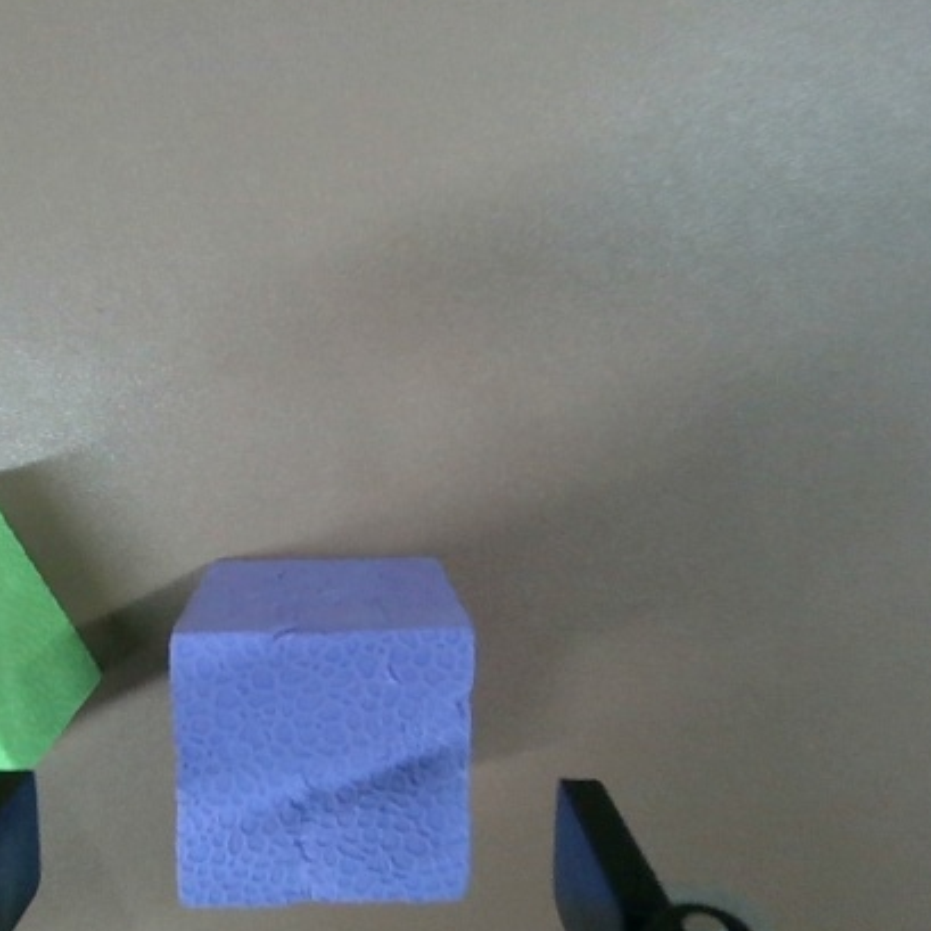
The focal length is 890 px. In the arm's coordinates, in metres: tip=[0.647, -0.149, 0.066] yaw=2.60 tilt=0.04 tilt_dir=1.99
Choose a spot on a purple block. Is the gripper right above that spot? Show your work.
Purple block: at (317, 672)
Spot straight below the gripper: (299, 801)
Gap right in the picture ≈ 0.004 m
Gap up in the picture ≈ 0.026 m
Picture right, in the arm's axes = (cos(yaw), sin(yaw)) = (cos(2.60), sin(2.60)) = (-0.857, 0.516)
Picture up, in the arm's axes = (-sin(yaw), cos(yaw)) = (-0.516, -0.857)
Move = gap right × picture right + gap up × picture up = 0.004 × (-0.857, 0.516) + 0.026 × (-0.516, -0.857) = (-0.017, -0.020) m
Goal = tip + move = (0.647, -0.149) + (-0.017, -0.020) = (0.630, -0.169) m
Distance to move = √((-0.017)² + (-0.020)²) = 0.026 m
Lined up (within 0.02 m)? 0.026 ≥ 0.02, so no
